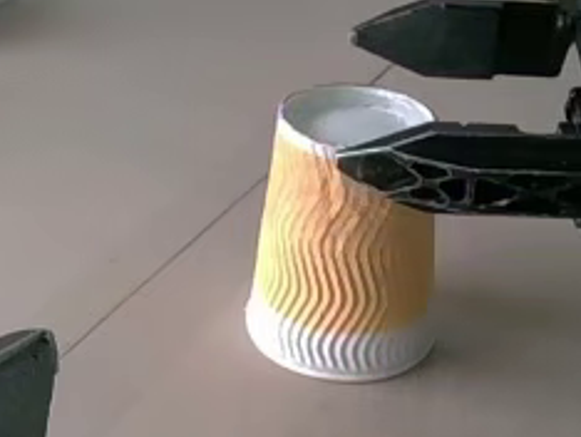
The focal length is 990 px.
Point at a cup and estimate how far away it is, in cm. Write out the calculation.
Position in the image: (343, 279)
Edges: (340, 88), (340, 378)
Apparent size = 378 − 88 = 290 px
Real size ≈ 10.0 cm
Depth = focal length × real size / apparent size = 990 × 10.0 / 290 = 34.1 cm
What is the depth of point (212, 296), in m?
0.377
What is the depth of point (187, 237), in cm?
41.1
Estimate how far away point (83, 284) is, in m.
0.380
